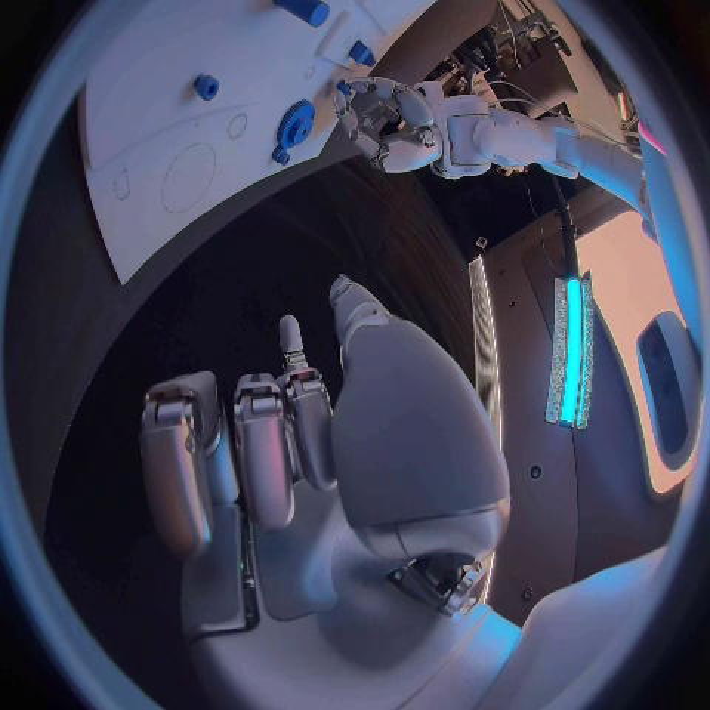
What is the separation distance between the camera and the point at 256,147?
0.586 ft

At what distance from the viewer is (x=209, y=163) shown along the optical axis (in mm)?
136

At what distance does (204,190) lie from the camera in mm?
158

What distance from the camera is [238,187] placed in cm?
20.8

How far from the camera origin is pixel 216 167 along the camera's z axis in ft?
0.492
